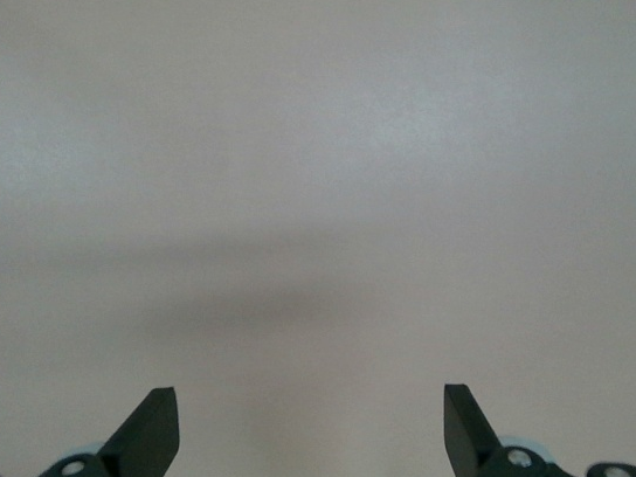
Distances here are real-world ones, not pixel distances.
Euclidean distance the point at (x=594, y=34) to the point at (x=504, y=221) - 10.3in
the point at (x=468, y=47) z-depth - 22.2in
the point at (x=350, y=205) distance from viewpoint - 23.9in
